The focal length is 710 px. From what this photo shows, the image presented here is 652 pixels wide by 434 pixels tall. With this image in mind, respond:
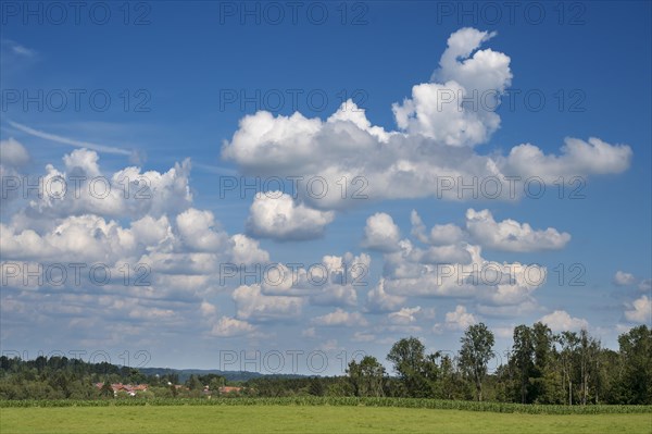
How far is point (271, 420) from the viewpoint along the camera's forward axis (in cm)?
7069

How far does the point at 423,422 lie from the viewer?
7156cm

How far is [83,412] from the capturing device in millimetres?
76562

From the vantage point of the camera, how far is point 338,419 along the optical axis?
72.4 metres

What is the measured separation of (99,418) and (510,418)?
44.0 metres

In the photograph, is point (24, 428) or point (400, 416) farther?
point (400, 416)

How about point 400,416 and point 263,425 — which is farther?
point 400,416

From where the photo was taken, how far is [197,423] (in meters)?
67.8

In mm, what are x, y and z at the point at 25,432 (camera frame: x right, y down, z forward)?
(-24118, 17271, 56906)

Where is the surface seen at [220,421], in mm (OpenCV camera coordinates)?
(-10480, 20208, 70125)

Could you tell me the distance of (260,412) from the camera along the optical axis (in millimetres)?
79312

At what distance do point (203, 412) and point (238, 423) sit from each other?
12.5 meters

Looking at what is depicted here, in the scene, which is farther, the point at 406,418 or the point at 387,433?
the point at 406,418

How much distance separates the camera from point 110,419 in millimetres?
70438

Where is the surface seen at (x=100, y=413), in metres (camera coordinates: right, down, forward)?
(-23.93, 20.88, 75.25)

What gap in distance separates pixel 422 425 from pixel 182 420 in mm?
23776

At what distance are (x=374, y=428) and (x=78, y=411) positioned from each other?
34419 millimetres

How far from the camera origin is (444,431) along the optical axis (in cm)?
6259

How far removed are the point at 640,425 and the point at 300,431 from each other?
32.0 meters

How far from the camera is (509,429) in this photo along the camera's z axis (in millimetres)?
64750

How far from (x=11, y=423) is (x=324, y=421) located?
28756 millimetres
